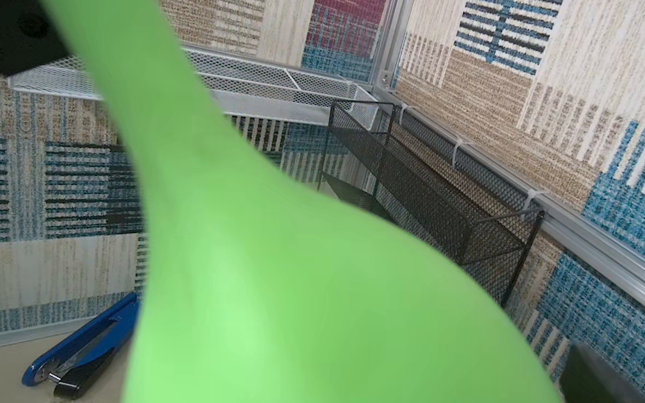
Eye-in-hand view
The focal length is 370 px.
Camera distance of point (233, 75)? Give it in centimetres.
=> It's roughly 56.9 centimetres from the lens.
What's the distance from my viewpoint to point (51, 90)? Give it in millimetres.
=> The depth is 458 millimetres.
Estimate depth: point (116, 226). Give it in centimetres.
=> Somewhere near 66.5 centimetres.
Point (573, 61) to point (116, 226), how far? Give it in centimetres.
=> That's roughly 69.2 centimetres.
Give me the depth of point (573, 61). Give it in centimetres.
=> It's about 37.4 centimetres away.
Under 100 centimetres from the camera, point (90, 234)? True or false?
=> True.
